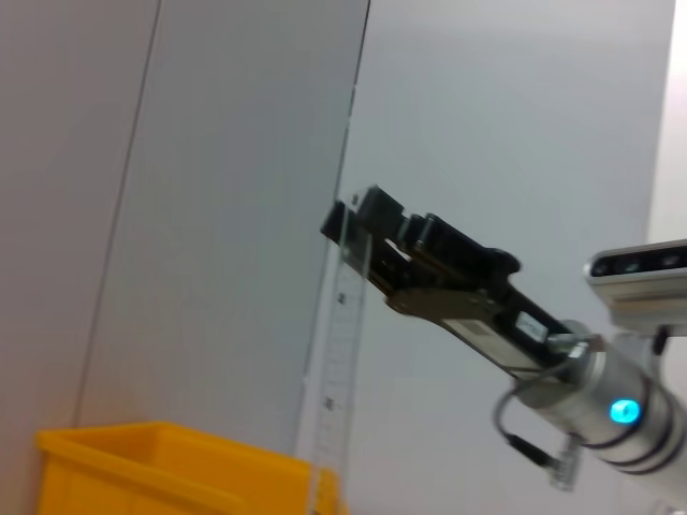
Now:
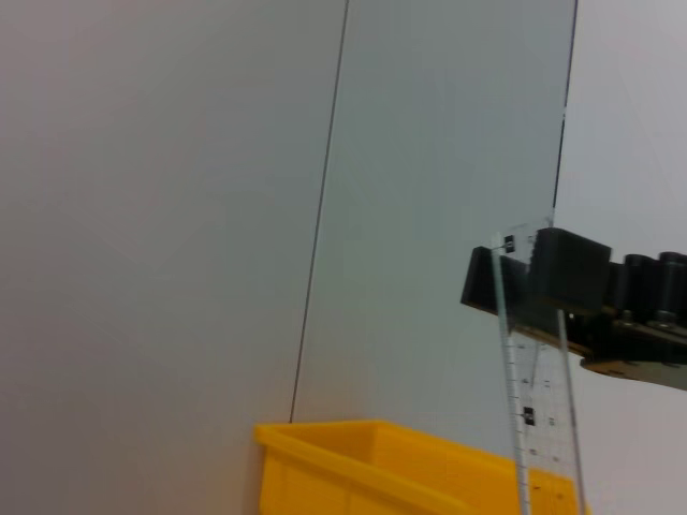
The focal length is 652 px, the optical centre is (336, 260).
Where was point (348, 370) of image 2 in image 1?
[136, 375]
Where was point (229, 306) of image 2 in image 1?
[17, 313]
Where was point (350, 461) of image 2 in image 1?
[136, 465]
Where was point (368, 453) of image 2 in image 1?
[150, 454]
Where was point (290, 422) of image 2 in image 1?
[74, 427]
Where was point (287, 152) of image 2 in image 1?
[89, 163]
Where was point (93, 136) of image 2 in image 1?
out of view
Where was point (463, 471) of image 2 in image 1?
[239, 468]
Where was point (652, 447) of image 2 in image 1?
[397, 439]
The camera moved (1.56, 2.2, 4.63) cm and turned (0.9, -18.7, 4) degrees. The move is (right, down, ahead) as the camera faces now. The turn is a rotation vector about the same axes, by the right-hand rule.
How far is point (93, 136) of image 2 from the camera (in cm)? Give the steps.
In image 1: out of view, so can't triangulate
Estimated depth ≈ 38.6 cm
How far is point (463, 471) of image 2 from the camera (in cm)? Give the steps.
In image 1: (239, 468)
Lens distortion: small
With the camera's turn undone = (239, 468) rotated by (-0.9, 18.7, -4) degrees = (469, 480)
Disparity in y = 480 − 471 = 9 px, too small to triangulate
Estimated depth ≈ 50.1 cm
